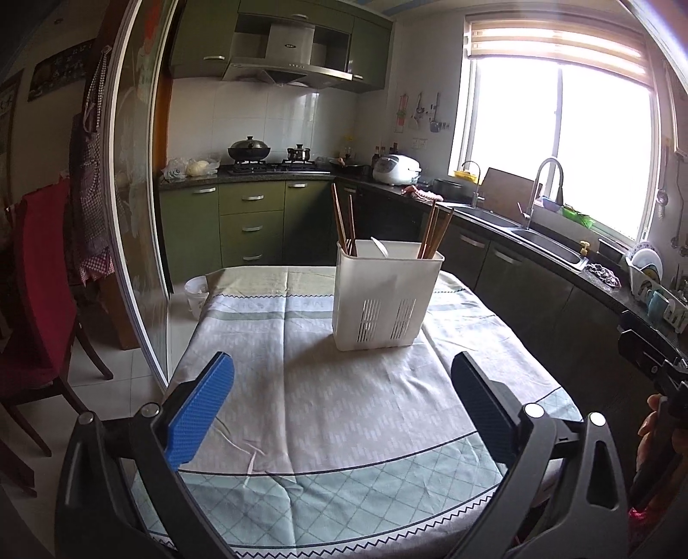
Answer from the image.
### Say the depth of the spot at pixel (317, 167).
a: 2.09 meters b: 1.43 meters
a

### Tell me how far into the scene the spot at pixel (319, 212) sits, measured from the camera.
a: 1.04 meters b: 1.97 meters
b

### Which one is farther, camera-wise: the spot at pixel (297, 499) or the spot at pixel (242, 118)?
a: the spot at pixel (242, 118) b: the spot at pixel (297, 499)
a

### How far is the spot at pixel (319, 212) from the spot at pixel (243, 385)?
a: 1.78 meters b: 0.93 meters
a

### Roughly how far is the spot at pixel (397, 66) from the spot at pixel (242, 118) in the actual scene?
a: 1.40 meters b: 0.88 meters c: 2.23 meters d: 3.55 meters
a

